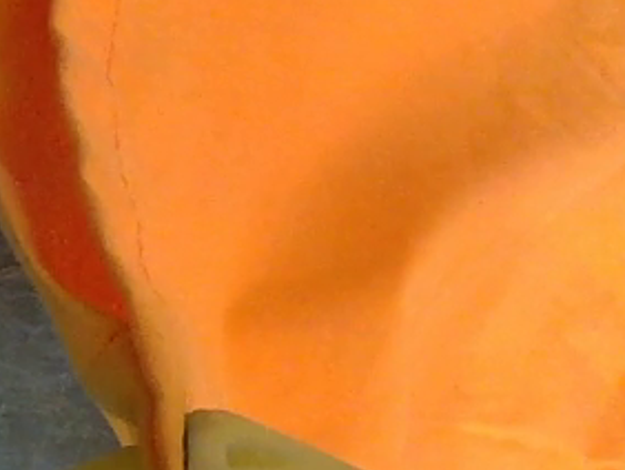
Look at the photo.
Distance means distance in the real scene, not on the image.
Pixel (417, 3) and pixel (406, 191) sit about 4 centimeters from each other.
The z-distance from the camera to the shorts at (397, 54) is 21 centimeters.
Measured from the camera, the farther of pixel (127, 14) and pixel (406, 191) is pixel (406, 191).
